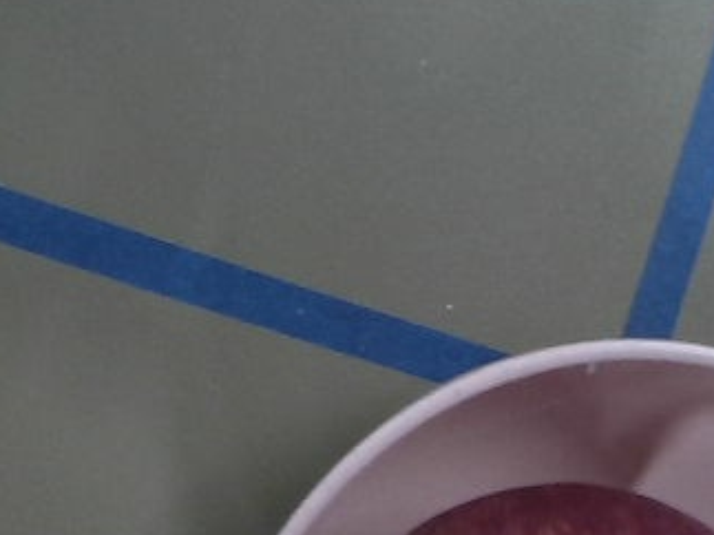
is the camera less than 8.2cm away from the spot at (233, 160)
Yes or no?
No
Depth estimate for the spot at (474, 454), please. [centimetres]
18.5cm
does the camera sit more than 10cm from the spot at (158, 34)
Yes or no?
Yes
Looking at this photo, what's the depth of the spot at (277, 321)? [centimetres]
20.1cm
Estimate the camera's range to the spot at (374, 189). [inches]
7.9in
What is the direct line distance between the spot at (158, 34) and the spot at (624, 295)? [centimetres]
10.4cm
